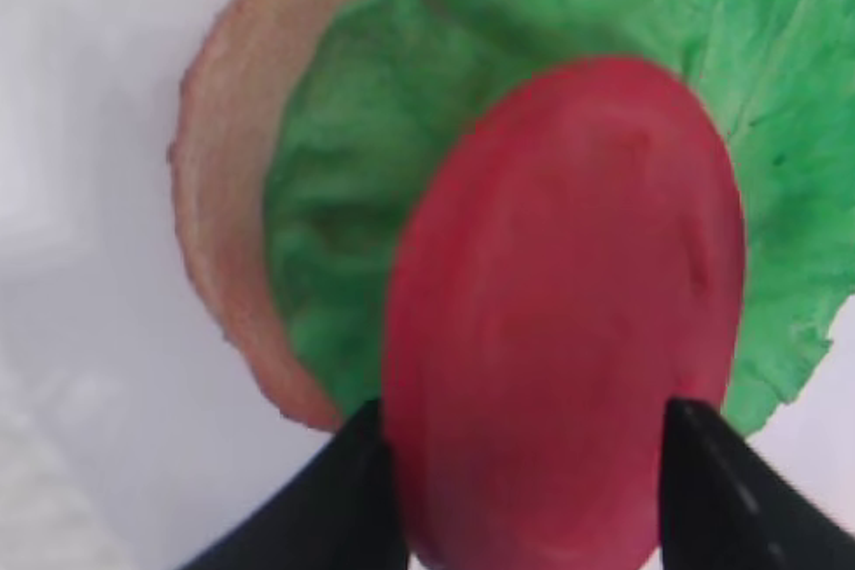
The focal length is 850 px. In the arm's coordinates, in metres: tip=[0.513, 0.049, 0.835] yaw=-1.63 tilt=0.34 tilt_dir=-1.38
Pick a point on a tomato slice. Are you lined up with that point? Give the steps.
Tomato slice: at (567, 326)
Going straight down, the gripper lands at: (540, 432)
Gap right in the picture ≈ 0.002 m
Gap up in the picture ≈ 0.017 m
Picture right, in the arm's axes = (cos(yaw), sin(yaw)) = (cos(-1.63), sin(-1.63)) = (-0.059, -0.998)
Picture up, in the arm's axes = (-sin(yaw), cos(yaw)) = (0.998, -0.059)
Move = gap right * picture right + gap up * picture up = 0.002 * (-0.059, -0.998) + 0.017 * (0.998, -0.059) = (0.017, -0.003) m
Goal = tip + move = (0.513, 0.049) + (0.017, -0.003) = (0.530, 0.046) m
Length of the move = sqrt(0.017^2 + (-0.003)^2) = 0.017 m
Lined up (within 0.02 m)? 0.017 < 0.02, so yes
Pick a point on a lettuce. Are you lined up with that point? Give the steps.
Lettuce: at (768, 84)
Going straight down, the gripper lands at: (540, 432)
Gap right in the picture ≈ 0.047 m
Gap up in the picture ≈ 0.044 m
Picture right, in the arm's axes = (cos(yaw), sin(yaw)) = (cos(-1.63), sin(-1.63)) = (-0.059, -0.998)
Picture up, in the arm's axes = (-sin(yaw), cos(yaw)) = (0.998, -0.059)
Move = gap right * picture right + gap up * picture up = 0.047 * (-0.059, -0.998) + 0.044 * (0.998, -0.059) = (0.041, -0.050) m
Goal = tip + move = (0.513, 0.049) + (0.041, -0.050) = (0.554, -0.001) m
Length of the move = sqrt(0.041^2 + (-0.050)^2) = 0.065 m
Lined up (within 0.02 m)? 0.065 >= 0.02, so no
